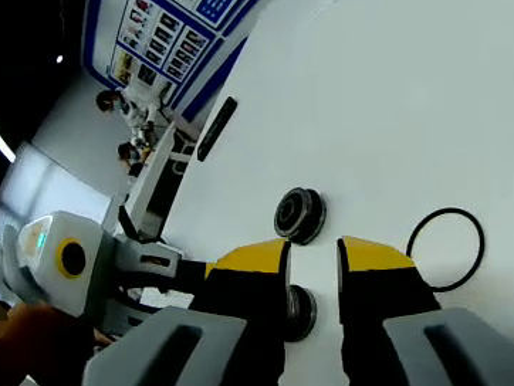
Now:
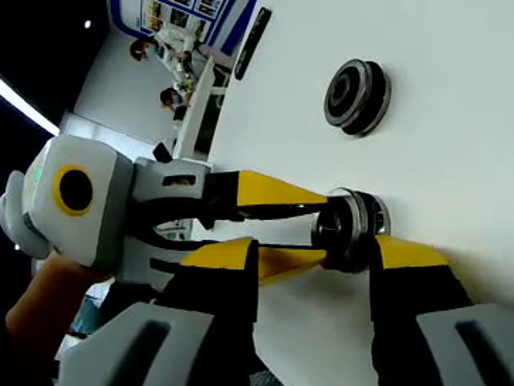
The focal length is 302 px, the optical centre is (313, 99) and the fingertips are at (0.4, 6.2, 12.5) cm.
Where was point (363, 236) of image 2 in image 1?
[295, 317]
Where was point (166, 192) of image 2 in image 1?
[143, 267]
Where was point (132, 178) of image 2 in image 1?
[113, 250]
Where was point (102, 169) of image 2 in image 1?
[93, 242]
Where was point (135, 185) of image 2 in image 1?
[116, 256]
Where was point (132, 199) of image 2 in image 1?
[114, 267]
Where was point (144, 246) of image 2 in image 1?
[122, 306]
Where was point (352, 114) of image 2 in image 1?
[295, 231]
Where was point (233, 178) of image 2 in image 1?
[201, 266]
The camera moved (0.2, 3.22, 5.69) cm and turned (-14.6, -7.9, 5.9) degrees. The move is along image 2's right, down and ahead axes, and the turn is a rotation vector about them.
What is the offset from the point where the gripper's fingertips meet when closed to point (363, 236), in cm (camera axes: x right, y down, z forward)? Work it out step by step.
Match in image 1: (295, 317)
Lens distortion: too large to triangulate
Depth by eye ≈ 12.1 cm
Right of the camera ≈ 2.1 cm
Down from the camera ≈ 6.0 cm
From the fingertips = (right, down, depth) - fingertips = (2.1, 6.0, 12.1) - (0.4, 6.2, 12.5) = (1.7, -0.2, -0.4) cm
Would the fingertips close on that exact spot? yes
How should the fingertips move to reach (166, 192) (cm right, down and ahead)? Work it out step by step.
Match in image 1: (143, 267)
Lens distortion: too large to triangulate
Depth by eye ≈ 15.5 cm
Right of the camera ≈ -8.6 cm
Down from the camera ≈ 5.4 cm
From the fingertips = (right, down, depth) - fingertips = (-8.6, 5.4, 15.5) - (0.4, 6.2, 12.5) = (-9.0, -0.8, 3.0) cm
Would the fingertips close on that exact spot? no
